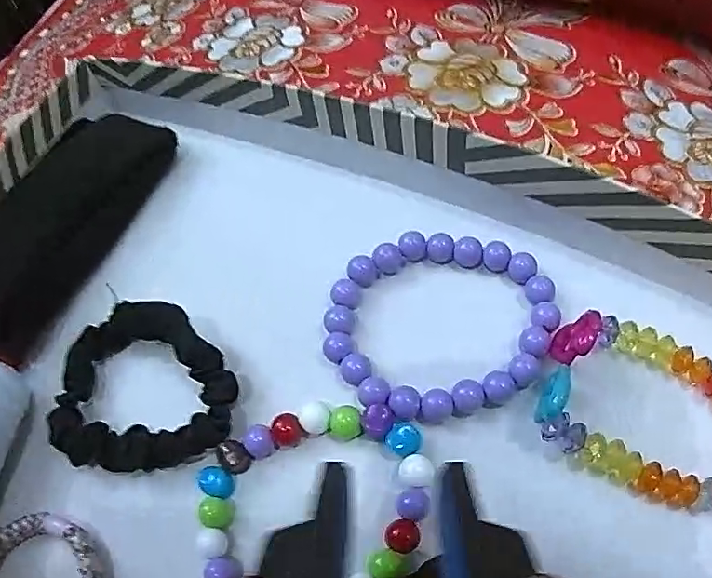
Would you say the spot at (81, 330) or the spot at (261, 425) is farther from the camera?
the spot at (81, 330)
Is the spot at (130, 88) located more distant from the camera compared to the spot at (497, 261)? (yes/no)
yes
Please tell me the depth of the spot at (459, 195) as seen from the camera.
19.0 centimeters
